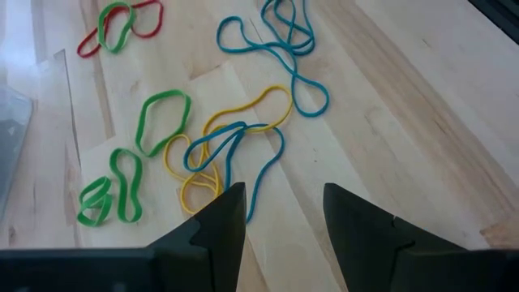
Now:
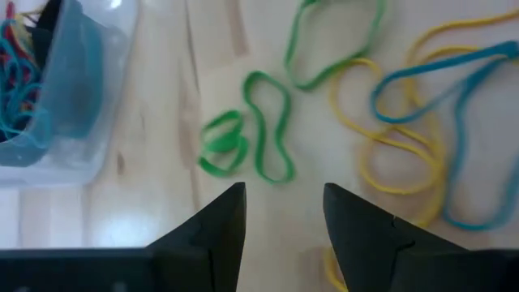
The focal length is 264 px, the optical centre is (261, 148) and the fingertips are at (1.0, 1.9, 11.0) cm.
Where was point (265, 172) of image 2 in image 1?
[125, 216]
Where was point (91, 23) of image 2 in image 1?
out of view
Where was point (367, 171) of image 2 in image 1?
[186, 204]
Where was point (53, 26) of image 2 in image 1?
out of view
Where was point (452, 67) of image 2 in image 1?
[221, 135]
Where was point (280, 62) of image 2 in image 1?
[135, 139]
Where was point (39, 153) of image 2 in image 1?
out of view
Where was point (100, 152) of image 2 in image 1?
out of view
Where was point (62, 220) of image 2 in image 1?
out of view
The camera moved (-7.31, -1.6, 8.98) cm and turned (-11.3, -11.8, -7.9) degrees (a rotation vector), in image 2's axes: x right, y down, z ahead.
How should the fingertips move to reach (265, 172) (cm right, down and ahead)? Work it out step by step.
In image 1: (125, 216)
Lens distortion: small
Without the rotation = (125, 216) rotated by (11.3, 11.8, 7.9) degrees = (187, 146)
Shift in x = 187 - 265 = -78 px
Pixels from centre = 187 - 261 = -74 px
Depth = (focal length · move right - pixels from centre · move ahead) / shift = (264 · (-7.31) - (-74) · 8.98) / (-78) = (-1929.84 - (-664.52)) / (-78) = -1265.32 / (-78) = 16.2 cm
Right of the camera = (x - centre x) · depth / focal length = (265 - 261) · 16.2 / 264 = 0.2 cm
Down from the camera = (y - centre y) · depth / focal length = (172 - 148) · 16.2 / 264 = 1.5 cm
From the fingertips = (right, down, depth) - fingertips = (0.2, 1.5, 16.2) - (1.0, 1.9, 11.0) = (-0.8, -0.4, 5.2) cm
Between the fingers? no
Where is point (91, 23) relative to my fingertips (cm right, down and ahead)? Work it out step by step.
In image 1: out of view, so can't triangulate
Depth by eye ≈ 24.0 cm
Right of the camera ≈ -15.8 cm
Down from the camera ≈ -11.6 cm
From the fingertips = (right, down, depth) - fingertips = (-15.8, -11.6, 24.0) - (1.0, 1.9, 11.0) = (-16.8, -13.5, 13.0) cm
Between the fingers? no
